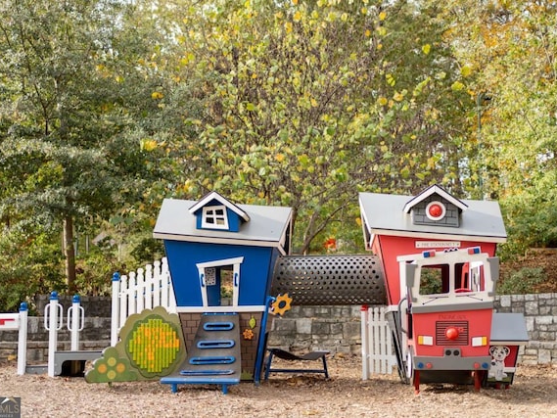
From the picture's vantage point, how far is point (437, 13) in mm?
22343

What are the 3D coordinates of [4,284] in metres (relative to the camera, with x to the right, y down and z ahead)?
(-4.97, 1.37, 13.74)

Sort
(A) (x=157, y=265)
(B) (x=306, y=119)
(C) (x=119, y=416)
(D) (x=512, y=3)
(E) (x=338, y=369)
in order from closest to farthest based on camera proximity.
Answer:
(C) (x=119, y=416)
(A) (x=157, y=265)
(E) (x=338, y=369)
(B) (x=306, y=119)
(D) (x=512, y=3)

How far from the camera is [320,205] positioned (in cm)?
1420

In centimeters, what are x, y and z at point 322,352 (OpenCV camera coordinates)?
(59, 192, 1013)

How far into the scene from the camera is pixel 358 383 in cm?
1017

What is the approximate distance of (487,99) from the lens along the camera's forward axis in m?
22.1

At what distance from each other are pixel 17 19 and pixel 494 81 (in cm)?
1065

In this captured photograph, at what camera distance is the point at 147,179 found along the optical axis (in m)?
14.5

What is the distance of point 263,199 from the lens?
43.8ft

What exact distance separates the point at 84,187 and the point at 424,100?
10768mm

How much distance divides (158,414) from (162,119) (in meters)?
8.02

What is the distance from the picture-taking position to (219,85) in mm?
13936

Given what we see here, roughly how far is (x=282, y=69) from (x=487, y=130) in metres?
6.02

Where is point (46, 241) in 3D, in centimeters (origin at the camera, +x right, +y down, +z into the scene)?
(-493, 69, 1609)

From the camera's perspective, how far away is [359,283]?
31.8 feet

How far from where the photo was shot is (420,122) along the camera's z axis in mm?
15130

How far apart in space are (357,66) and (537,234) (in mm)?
5242

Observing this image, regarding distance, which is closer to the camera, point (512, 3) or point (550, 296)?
point (550, 296)

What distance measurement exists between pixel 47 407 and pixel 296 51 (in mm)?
8966

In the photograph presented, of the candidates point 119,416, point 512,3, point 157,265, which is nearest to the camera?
point 119,416

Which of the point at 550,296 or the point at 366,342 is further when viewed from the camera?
the point at 550,296

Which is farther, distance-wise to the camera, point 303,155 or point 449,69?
point 449,69
